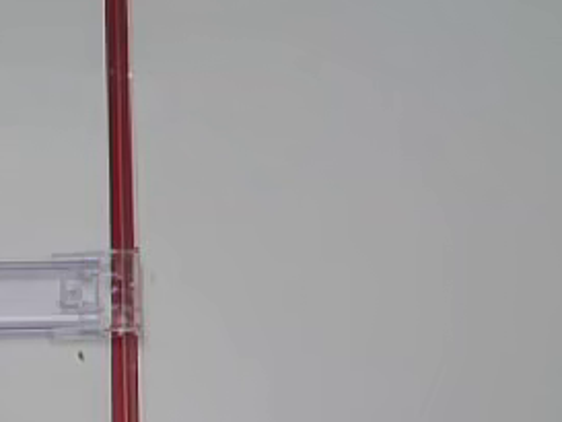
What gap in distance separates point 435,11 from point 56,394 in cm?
28.8

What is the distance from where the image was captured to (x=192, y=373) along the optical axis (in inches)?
15.11

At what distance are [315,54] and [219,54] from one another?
0.048 m

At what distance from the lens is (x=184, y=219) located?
0.432 metres

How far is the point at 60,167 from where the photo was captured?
0.442 meters

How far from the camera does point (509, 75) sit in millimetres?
512

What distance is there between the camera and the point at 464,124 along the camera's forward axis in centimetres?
48.7

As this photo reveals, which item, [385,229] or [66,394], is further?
[385,229]

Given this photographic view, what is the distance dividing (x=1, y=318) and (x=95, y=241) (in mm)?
53

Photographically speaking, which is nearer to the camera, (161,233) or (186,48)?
(161,233)

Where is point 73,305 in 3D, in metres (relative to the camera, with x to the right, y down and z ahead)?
(-0.083, 0.038, 0.396)

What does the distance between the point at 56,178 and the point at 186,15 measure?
12.4 cm

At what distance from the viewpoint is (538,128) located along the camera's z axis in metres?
0.491

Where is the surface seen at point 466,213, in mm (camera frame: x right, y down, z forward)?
(80, 1, 452)

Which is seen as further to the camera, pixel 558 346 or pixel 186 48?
pixel 186 48

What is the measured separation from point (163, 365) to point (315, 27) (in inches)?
8.34

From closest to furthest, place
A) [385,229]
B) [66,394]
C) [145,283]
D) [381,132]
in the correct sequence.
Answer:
[66,394] < [145,283] < [385,229] < [381,132]

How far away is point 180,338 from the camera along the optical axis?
39.3cm

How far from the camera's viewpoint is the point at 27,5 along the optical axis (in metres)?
0.507

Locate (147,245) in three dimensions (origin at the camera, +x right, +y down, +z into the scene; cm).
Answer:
(-5.6, 1.4, 42.0)

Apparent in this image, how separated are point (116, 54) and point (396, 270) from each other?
175 millimetres

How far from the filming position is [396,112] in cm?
48.7

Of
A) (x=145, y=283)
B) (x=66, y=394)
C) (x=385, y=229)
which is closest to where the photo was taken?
(x=66, y=394)
